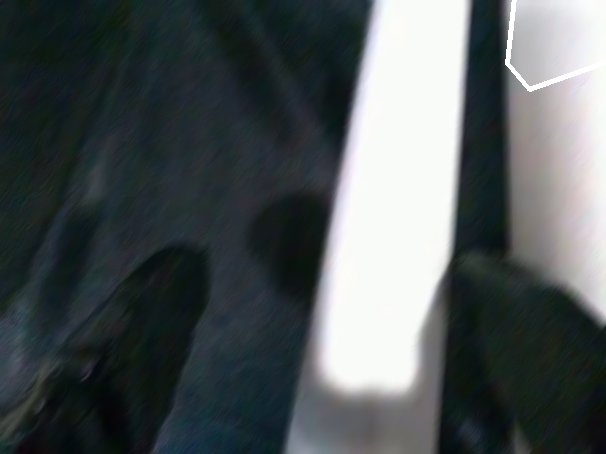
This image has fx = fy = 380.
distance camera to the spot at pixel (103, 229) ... 14.1 cm
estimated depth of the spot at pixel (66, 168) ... 14.5 cm
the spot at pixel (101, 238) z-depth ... 14.0 cm
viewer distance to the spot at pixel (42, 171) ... 14.5 cm
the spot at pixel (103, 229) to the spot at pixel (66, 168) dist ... 2.9 cm
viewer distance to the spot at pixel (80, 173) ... 14.5 cm
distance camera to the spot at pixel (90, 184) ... 14.4 cm
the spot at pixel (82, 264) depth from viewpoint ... 13.9 cm
